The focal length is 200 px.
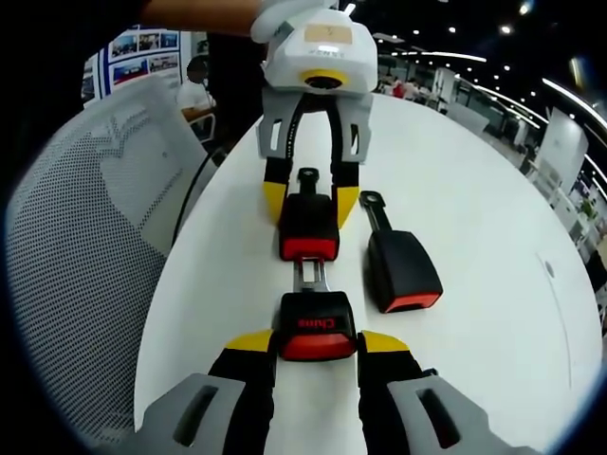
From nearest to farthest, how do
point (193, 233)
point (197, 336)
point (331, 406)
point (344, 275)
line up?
point (331, 406), point (197, 336), point (344, 275), point (193, 233)

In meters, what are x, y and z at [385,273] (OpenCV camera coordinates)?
(0.057, 0.030, 0.144)

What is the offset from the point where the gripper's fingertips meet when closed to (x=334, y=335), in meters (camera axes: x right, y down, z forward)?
(0.010, -0.005, -0.021)

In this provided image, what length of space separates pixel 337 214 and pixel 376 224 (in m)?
0.049

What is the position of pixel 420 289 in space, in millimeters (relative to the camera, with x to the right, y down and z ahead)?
(82, 41, 130)

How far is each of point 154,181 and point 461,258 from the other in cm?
39.3

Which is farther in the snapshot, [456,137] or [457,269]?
[456,137]

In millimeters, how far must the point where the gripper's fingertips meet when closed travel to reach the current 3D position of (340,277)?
56

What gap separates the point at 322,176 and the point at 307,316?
207mm

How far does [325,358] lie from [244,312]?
74 mm

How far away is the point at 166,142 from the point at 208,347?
26.7 cm

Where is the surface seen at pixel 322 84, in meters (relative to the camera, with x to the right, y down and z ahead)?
(0.008, -0.098, 0.106)

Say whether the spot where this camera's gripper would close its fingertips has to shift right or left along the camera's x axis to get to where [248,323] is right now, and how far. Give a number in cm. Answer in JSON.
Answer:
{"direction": "left", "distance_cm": 5.1}

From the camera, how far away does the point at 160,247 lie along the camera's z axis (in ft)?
0.647

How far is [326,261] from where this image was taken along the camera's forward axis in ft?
0.585

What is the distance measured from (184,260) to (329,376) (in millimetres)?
167

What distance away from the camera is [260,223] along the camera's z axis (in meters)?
0.209

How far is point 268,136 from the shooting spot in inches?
6.05

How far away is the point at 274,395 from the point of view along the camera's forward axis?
10.3 cm

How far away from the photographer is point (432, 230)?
0.699ft

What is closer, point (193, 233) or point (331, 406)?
point (331, 406)

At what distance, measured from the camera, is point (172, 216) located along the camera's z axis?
223 mm

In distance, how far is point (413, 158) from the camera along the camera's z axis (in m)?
0.350

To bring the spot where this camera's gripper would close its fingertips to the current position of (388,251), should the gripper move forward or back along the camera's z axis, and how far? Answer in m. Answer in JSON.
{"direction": "forward", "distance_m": 0.031}

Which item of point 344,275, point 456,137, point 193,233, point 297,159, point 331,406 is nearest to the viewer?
point 331,406

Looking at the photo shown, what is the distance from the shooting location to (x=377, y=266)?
0.157 m

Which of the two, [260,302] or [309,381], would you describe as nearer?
[309,381]
